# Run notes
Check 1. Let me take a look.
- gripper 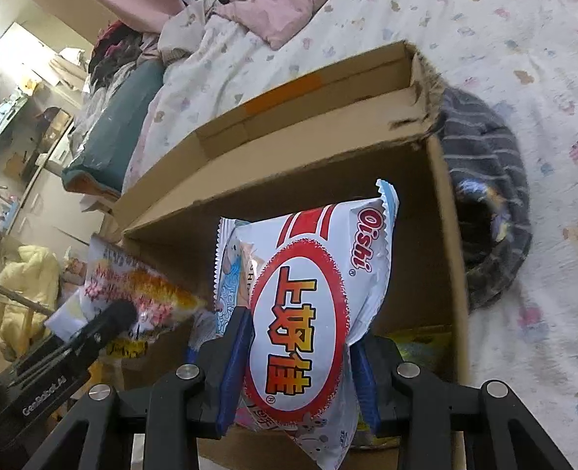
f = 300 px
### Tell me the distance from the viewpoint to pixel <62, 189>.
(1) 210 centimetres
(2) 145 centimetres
(1) 210 centimetres

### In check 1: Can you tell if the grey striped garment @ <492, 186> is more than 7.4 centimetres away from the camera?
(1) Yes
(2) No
(1) Yes

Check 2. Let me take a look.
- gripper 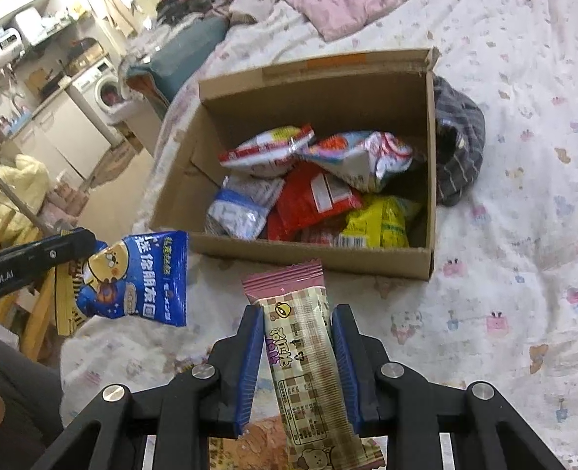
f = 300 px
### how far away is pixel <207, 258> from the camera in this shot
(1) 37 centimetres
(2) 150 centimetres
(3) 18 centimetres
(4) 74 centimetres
(1) 37 centimetres

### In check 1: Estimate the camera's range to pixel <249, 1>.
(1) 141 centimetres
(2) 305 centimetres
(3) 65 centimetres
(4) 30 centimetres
(3) 65 centimetres

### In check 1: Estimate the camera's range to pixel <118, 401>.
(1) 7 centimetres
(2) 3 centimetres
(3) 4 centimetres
(1) 7 centimetres

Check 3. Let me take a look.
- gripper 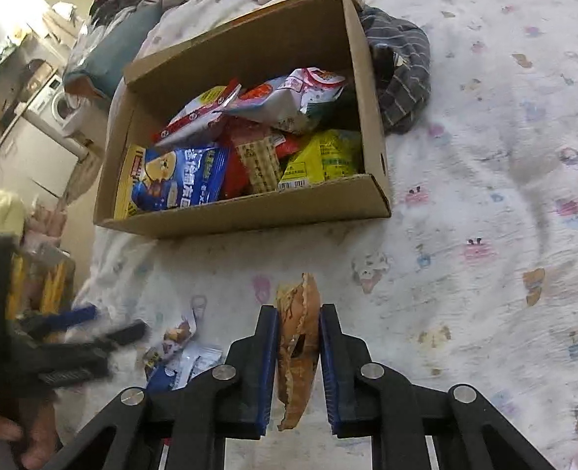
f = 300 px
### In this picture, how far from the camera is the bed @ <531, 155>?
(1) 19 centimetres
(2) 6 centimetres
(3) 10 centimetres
(1) 19 centimetres

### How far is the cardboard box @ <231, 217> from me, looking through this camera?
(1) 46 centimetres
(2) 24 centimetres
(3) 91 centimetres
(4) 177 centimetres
(2) 24 centimetres

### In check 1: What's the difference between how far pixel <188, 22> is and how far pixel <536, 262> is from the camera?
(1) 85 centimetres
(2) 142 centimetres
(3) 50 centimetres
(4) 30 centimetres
(3) 50 centimetres

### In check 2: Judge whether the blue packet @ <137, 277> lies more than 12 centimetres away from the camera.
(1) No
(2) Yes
(2) Yes

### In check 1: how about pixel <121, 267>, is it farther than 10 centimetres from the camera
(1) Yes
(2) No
(1) Yes

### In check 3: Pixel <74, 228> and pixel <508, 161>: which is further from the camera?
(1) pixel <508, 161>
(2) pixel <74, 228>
(2) pixel <74, 228>

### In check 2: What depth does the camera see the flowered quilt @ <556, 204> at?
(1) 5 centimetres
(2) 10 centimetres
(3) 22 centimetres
(3) 22 centimetres

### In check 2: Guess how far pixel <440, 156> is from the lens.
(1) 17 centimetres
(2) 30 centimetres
(2) 30 centimetres

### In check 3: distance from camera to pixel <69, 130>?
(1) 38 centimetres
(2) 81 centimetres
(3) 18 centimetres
(2) 81 centimetres

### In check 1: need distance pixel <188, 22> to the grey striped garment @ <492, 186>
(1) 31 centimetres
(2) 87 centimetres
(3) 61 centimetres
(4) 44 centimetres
(2) 87 centimetres

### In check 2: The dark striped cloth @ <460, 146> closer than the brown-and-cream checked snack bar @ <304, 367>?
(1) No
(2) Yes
(1) No

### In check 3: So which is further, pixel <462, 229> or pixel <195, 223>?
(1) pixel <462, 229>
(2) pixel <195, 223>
(2) pixel <195, 223>

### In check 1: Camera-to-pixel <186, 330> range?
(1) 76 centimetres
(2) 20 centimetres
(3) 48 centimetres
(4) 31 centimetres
(4) 31 centimetres

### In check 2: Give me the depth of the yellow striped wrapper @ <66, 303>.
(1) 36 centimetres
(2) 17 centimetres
(2) 17 centimetres

